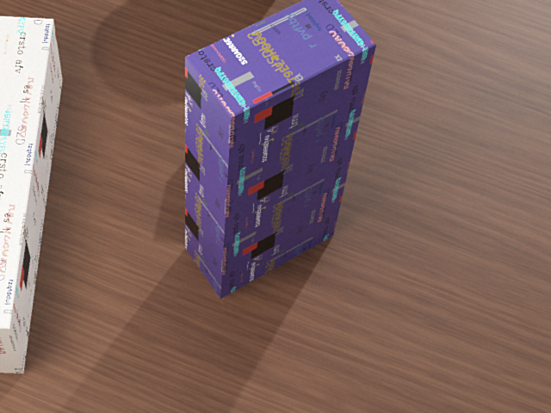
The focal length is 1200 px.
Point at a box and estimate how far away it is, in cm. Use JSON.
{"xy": [271, 138], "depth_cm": 59.6}
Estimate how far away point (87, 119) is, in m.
0.783
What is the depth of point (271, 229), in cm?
68.6
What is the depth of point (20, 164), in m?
0.687
